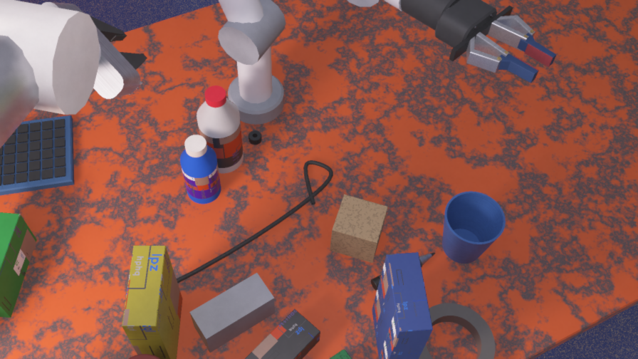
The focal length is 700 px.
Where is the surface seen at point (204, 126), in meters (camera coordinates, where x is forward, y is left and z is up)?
(1.014, 0.166, 0.077)

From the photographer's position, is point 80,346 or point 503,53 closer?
point 503,53

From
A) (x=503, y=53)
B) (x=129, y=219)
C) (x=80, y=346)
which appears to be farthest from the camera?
(x=129, y=219)

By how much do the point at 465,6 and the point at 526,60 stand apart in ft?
1.514

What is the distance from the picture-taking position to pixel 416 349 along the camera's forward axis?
2.787ft

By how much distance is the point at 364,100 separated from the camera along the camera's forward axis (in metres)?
1.196

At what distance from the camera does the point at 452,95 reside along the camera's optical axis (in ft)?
3.970

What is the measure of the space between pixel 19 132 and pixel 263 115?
38.9 centimetres

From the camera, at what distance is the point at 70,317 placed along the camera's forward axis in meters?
0.969

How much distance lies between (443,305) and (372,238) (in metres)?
0.134

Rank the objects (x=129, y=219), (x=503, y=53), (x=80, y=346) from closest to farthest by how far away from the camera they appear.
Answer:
1. (x=503, y=53)
2. (x=80, y=346)
3. (x=129, y=219)

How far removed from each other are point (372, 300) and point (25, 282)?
495mm

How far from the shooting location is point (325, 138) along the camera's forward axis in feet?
3.774

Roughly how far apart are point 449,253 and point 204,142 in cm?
39.0

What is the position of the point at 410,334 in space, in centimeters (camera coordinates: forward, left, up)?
(80.2, -10.5, -17.8)

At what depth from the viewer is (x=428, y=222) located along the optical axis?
1.072m

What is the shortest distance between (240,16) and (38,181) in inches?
15.84

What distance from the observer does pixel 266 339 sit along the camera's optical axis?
3.029 feet

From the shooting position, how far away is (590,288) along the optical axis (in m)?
1.023

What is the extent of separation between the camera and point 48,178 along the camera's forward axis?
1071 mm

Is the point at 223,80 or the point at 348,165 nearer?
the point at 348,165

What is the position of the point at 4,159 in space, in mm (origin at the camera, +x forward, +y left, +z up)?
(1084, 488, 32)

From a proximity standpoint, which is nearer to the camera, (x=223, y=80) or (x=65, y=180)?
(x=65, y=180)
